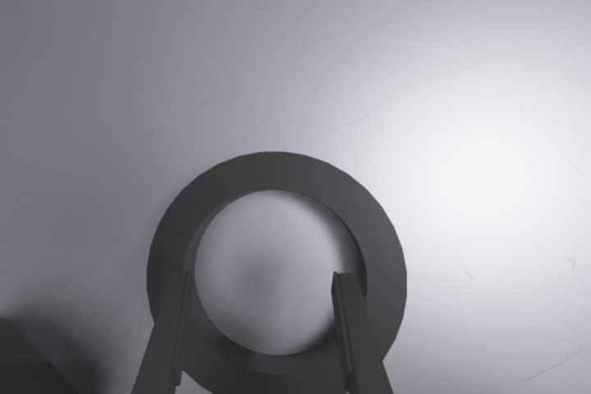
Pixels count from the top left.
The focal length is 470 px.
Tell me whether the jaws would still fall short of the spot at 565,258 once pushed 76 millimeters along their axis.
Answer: nope
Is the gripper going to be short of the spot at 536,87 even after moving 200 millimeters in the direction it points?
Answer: nope
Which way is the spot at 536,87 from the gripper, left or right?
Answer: right
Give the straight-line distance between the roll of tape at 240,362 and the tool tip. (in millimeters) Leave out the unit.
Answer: 73
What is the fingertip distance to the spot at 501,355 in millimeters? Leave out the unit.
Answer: 131
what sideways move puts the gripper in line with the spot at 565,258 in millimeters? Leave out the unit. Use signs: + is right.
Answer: 131
